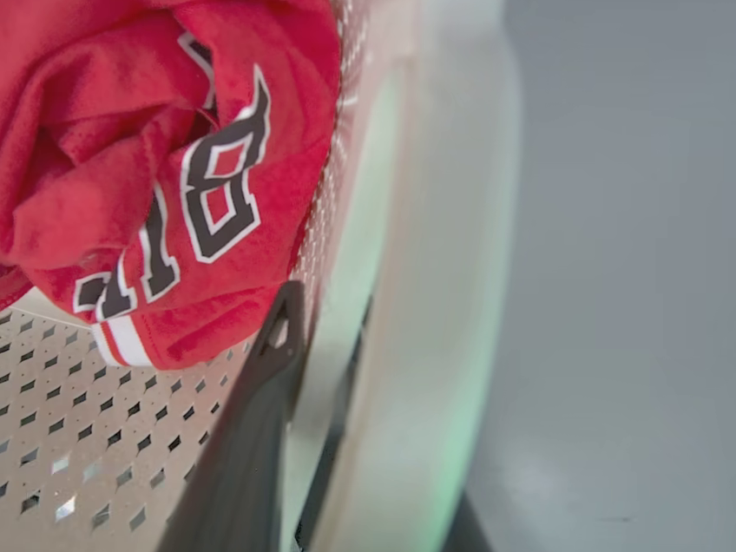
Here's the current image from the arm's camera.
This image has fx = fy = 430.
The range from the camera to point (x=611, y=335) is 461 millimeters.
Point (x=668, y=81) has a depth from the camera of 381 millimeters.
The vector from point (x=660, y=350) to point (x=611, y=335) has a length of 53 millimeters.
Weighing point (x=609, y=263) against point (x=669, y=70) for camera distance, the nearer is point (x=669, y=70).
The distance from the camera to point (x=674, y=242) comes out to 431 millimeters.
The Euclidean distance from point (x=668, y=81) to point (x=717, y=217) measures 135 millimeters.
The camera is separated from point (x=660, y=350) by 465 millimeters.
